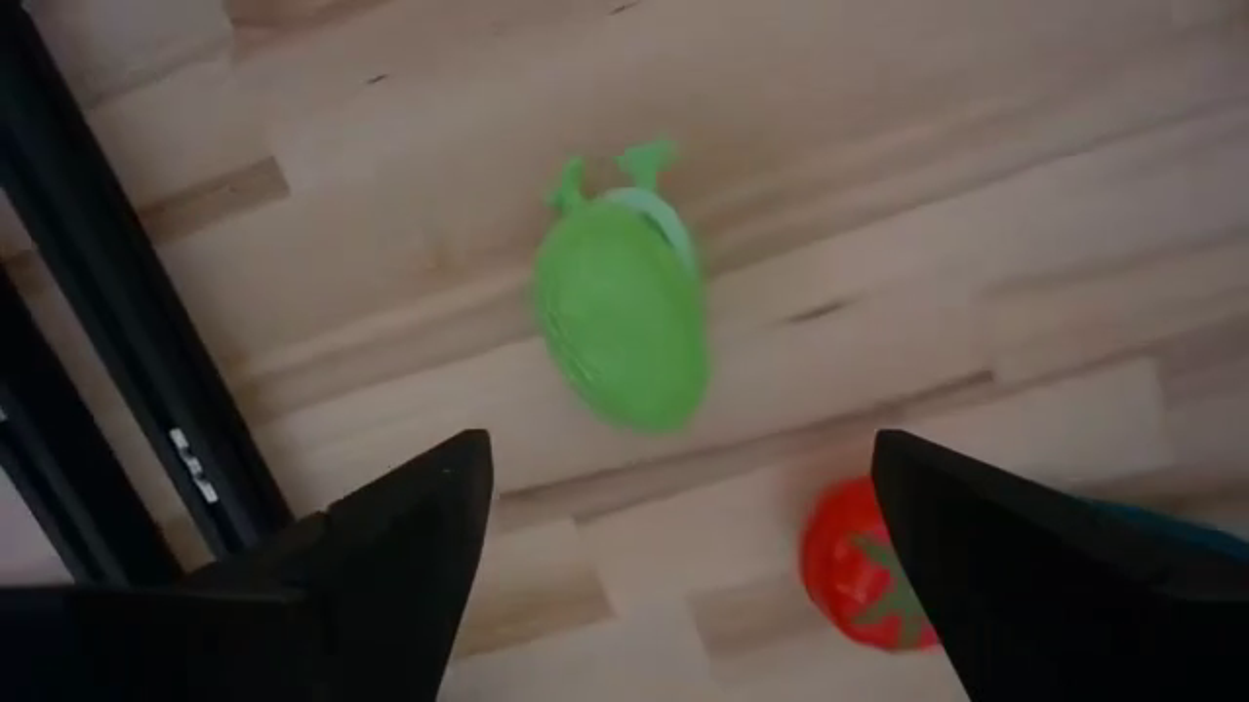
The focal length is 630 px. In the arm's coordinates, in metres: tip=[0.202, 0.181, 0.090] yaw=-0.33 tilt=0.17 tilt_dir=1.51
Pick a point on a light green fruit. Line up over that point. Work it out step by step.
Light green fruit: pixel (621, 322)
Spot straight below the gripper: (677, 382)
Offset right in the image ≈ -0.016 m
Offset up in the image ≈ 0.017 m
Image right, in the arm's axes = (cos(yaw), sin(yaw)) = (cos(-0.33), sin(-0.33)) = (0.946, -0.324)
Image up, in the arm's axes = (-sin(yaw), cos(yaw)) = (0.324, 0.946)
Move = offset right × image right + offset up × image up = -0.016 × (0.946, -0.324) + 0.017 × (0.324, 0.946) = (-0.010, 0.021) m
Target = tip + move = (0.202, 0.181) + (-0.010, 0.021) = (0.192, 0.202) m
Length of the move = √((-0.010)² + 0.021²) = 0.023 m
Lined up already (within 0.02 m)? 0.023 ≥ 0.02, so no
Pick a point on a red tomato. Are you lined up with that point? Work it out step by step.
Red tomato: pixel (869, 568)
Spot straight below the gripper: (677, 382)
Offset right in the image ≈ 0.057 m
Offset up in the image ≈ -0.056 m
Image right, in the arm's axes = (cos(yaw), sin(yaw)) = (cos(-0.33), sin(-0.33)) = (0.946, -0.324)
Image up, in the arm's axes = (-sin(yaw), cos(yaw)) = (0.324, 0.946)
Move = offset right × image right + offset up × image up = 0.057 × (0.946, -0.324) + (-0.056) × (0.324, 0.946) = (0.036, -0.071) m
Target = tip + move = (0.202, 0.181) + (0.036, -0.071) = (0.238, 0.110) m
Length of the move = √(0.036² + (-0.071)²) = 0.080 m
Lined up (within 0.02 m)? 0.080 ≥ 0.02, so no
